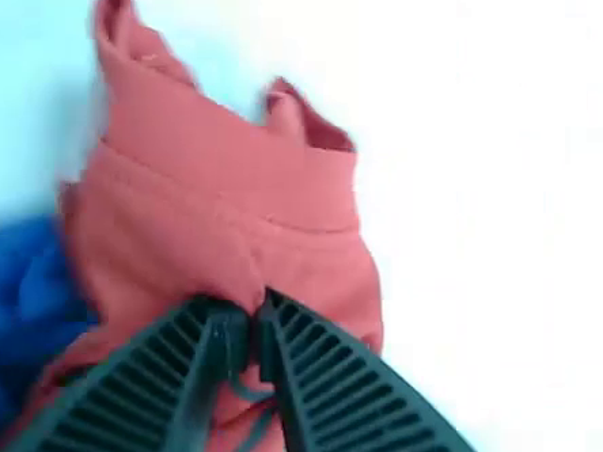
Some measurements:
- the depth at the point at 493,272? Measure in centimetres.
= 23.2
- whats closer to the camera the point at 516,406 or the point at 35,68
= point at 35,68
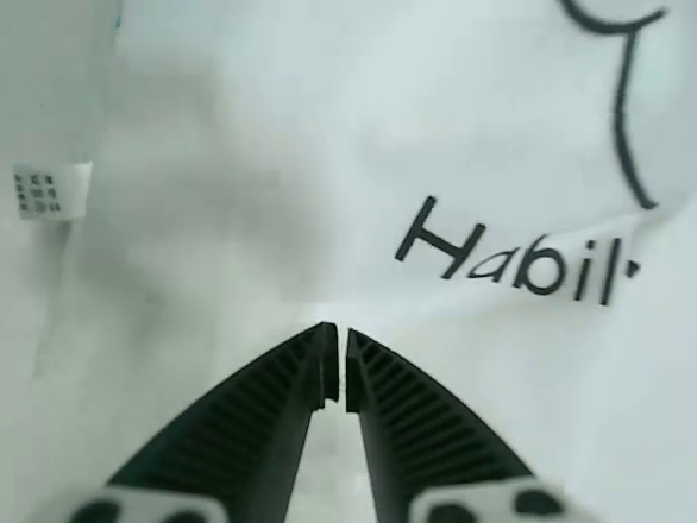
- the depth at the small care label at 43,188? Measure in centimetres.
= 16.6
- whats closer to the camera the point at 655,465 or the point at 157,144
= point at 157,144
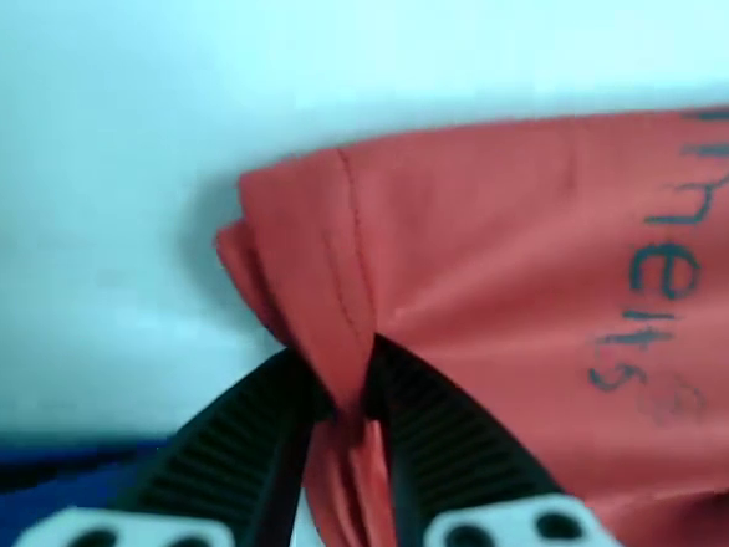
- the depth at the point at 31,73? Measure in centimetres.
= 9.4
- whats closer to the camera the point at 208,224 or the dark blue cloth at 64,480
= point at 208,224
